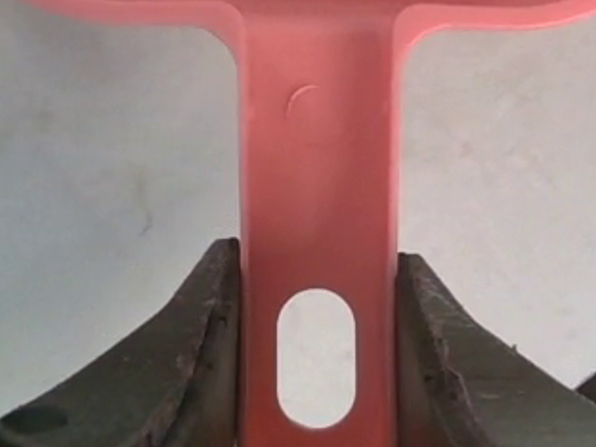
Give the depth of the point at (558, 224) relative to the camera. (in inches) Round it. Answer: Approximately 9 inches.
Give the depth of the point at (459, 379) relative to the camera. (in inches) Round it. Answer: Approximately 4 inches.
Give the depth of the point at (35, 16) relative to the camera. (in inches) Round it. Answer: Approximately 8 inches.
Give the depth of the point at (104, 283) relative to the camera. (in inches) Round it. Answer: Approximately 8 inches.
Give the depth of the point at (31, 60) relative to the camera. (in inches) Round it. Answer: Approximately 8 inches.
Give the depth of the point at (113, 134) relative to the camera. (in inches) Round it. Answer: Approximately 8 inches.
